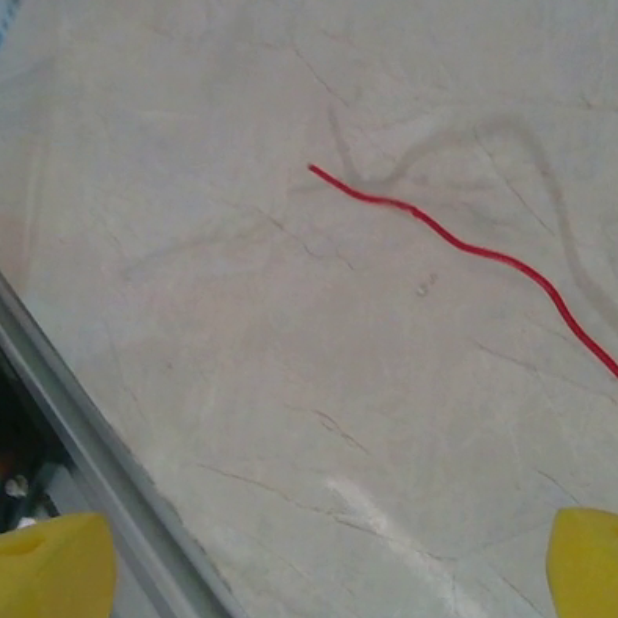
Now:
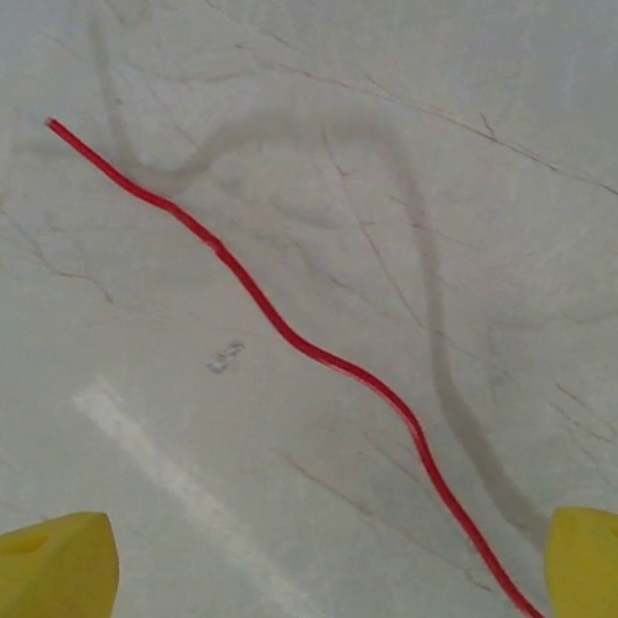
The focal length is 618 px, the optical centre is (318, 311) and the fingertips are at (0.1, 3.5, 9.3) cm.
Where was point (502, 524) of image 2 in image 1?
out of view
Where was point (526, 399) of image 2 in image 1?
out of view
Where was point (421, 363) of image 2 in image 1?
[558, 259]
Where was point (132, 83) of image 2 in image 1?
[355, 137]
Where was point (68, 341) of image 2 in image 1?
[327, 298]
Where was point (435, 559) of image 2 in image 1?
[586, 392]
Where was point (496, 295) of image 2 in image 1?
[605, 204]
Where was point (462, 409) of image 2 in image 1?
[592, 284]
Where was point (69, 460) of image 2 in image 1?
[333, 372]
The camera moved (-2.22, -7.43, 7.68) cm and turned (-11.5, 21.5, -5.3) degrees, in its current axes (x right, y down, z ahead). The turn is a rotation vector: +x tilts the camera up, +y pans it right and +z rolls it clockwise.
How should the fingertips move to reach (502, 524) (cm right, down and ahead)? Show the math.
Same point in image 1: out of view, so can't triangulate
Estimated depth ≈ 15.0 cm
Right of the camera = (x - centre x) * depth / focal length = (502 - 318) * 15.0 / 618 = 4.5 cm
Down from the camera = (y - centre y) * depth / focal length = (524 - 311) * 15.0 / 618 = 5.2 cm
From the fingertips = (right, down, depth) - fingertips = (4.5, 5.2, 15.0) - (0.1, 3.5, 9.3) = (4.4, 1.7, 5.7) cm
Would closing now pinch that exact spot? no
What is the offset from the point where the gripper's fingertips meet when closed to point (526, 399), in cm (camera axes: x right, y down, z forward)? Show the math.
Same point in image 1: out of view, so can't triangulate
Estimated depth ≈ 15.1 cm
Right of the camera = (x - centre x) * depth / focal length = (526 - 318) * 15.1 / 618 = 5.1 cm
Down from the camera = (y - centre y) * depth / focal length = (399 - 311) * 15.1 / 618 = 2.2 cm
From the fingertips = (right, down, depth) - fingertips = (5.1, 2.2, 15.1) - (0.1, 3.5, 9.3) = (5.0, -1.3, 5.8) cm
Would closing now pinch that exact spot? no
